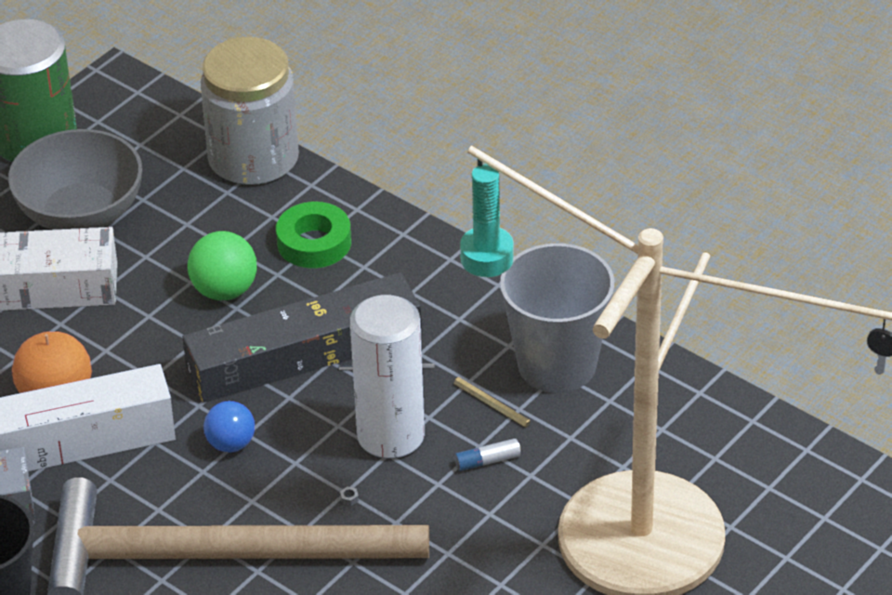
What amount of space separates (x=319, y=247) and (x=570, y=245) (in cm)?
23.5

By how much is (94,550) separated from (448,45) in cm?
194.4

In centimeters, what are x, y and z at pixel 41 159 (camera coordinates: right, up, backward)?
(-34.8, 11.9, -264.7)

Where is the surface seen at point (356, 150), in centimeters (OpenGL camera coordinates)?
(-11.7, 19.3, -402.9)

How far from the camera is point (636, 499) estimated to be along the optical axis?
7.574 feet

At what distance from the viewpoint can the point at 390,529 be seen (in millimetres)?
2331

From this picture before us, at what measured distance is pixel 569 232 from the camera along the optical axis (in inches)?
153.69

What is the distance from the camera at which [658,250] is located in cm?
213.4

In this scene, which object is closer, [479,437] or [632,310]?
[479,437]

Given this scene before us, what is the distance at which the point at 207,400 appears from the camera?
246.7 cm

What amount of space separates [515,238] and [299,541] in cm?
160.5

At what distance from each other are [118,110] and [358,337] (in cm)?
49.9

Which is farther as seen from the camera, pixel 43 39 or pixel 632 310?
pixel 632 310

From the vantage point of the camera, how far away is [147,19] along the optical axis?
423.9cm

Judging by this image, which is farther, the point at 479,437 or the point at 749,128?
the point at 749,128

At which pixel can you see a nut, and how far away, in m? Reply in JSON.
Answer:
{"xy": [349, 492], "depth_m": 2.389}

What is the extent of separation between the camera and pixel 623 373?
2482 millimetres

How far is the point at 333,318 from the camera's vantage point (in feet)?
8.139
